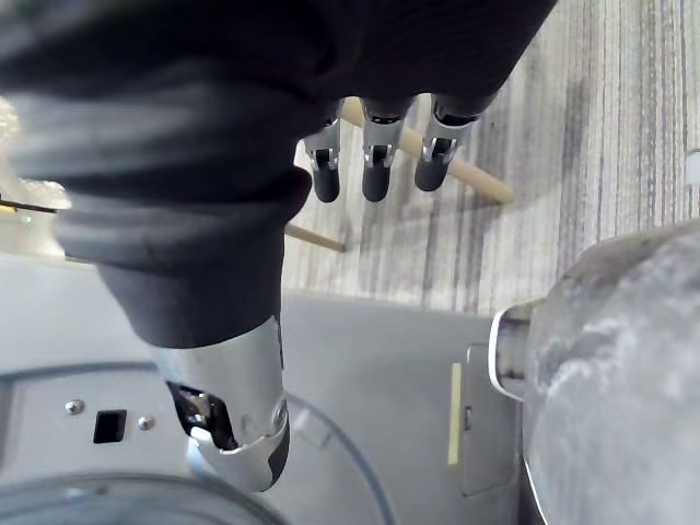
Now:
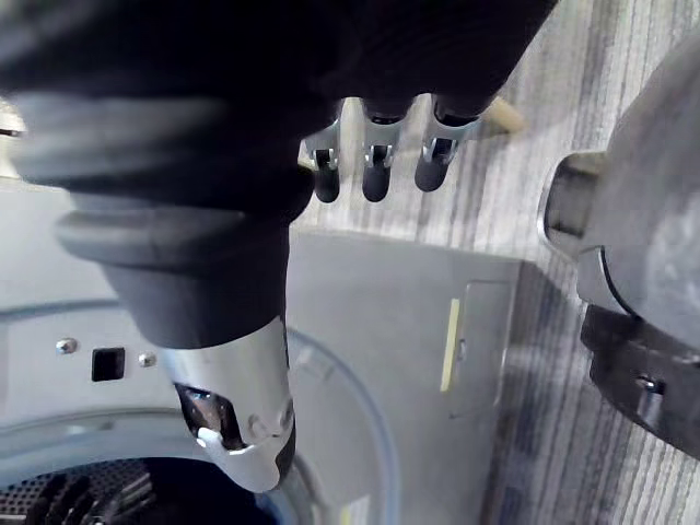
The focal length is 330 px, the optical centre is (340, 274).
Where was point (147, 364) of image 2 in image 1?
[146, 427]
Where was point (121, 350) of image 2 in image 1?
[123, 412]
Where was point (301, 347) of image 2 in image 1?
[296, 412]
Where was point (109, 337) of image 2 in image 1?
[113, 399]
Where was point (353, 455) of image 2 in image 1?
out of view
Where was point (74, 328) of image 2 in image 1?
[83, 390]
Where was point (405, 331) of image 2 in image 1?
[405, 397]
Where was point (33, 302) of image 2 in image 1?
[51, 365]
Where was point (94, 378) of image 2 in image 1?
[96, 440]
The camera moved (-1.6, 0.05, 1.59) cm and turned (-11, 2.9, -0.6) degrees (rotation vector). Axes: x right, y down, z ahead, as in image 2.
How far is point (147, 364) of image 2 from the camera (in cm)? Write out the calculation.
Same point in image 1: (146, 427)
Lens distortion: small
Corrected for the turn = (146, 427) rotated by (11, -2.9, 0.6) degrees = (136, 357)
Shift in x = 136 - 147 = -11 px
Pixels from centre = 136 - 340 = -204 px
Depth = (focal length * move right - pixels from centre * move ahead) / shift = (330 * (-1.6) - (-204) * 1.59) / (-11) = (-528 - (-324.36)) / (-11) = -203.64 / (-11) = 18.5 cm
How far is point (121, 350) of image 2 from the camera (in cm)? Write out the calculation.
Same point in image 1: (123, 412)
Lens distortion: small
Corrected for the turn = (123, 412) rotated by (11, -2.9, 0.6) degrees = (111, 343)
Shift in x = 111 - 121 = -10 px
Pixels from centre = 111 - 340 = -229 px
Depth = (focal length * move right - pixels from centre * move ahead) / shift = (330 * (-1.6) - (-229) * 1.59) / (-10) = (-528 - (-364.11)) / (-10) = -163.89 / (-10) = 16.4 cm
